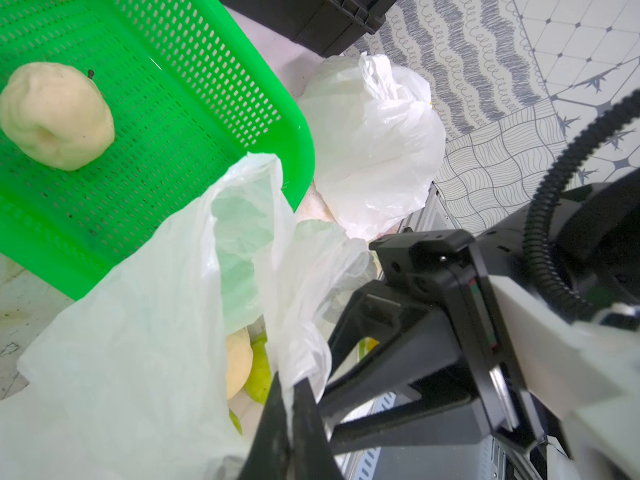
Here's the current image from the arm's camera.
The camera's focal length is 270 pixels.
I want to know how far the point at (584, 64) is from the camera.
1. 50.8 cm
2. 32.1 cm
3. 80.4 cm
1. 50.8 cm
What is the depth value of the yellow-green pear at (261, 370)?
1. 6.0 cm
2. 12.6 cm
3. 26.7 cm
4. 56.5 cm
3. 26.7 cm
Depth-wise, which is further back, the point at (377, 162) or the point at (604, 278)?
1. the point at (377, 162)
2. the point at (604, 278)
1. the point at (377, 162)
